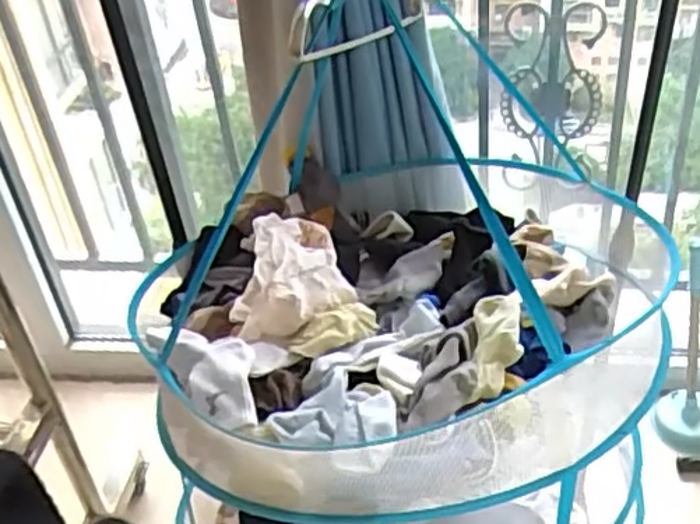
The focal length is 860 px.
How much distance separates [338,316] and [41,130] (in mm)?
1407

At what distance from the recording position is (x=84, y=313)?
2.063m

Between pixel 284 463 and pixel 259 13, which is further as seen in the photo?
pixel 259 13

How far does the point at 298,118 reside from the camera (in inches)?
49.59

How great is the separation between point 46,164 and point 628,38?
1.407m

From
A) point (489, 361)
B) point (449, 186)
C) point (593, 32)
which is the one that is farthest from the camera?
point (593, 32)

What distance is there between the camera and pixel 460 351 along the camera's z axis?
35.50 inches

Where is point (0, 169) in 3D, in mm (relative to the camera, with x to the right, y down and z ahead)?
(-701, -187, 1812)

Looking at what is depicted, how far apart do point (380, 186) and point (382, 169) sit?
0.027m

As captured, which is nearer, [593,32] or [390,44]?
[390,44]

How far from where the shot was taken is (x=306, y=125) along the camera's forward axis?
1.275m

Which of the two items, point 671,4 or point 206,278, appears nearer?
point 671,4

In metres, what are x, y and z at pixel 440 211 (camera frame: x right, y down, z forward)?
(0.138, -0.076, 1.285)

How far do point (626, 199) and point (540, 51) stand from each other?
0.512m

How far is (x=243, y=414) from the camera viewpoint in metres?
0.826

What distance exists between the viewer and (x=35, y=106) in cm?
207.5

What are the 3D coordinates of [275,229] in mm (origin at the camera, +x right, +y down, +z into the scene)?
(-92, -41, 1095)

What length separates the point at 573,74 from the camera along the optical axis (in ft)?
4.953

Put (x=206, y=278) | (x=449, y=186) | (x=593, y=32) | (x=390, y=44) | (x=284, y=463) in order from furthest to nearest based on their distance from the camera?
1. (x=593, y=32)
2. (x=449, y=186)
3. (x=206, y=278)
4. (x=390, y=44)
5. (x=284, y=463)

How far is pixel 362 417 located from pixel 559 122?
3.243 feet

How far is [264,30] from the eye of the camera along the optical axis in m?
1.342

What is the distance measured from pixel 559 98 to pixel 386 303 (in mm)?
743

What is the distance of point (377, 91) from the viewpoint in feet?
3.760
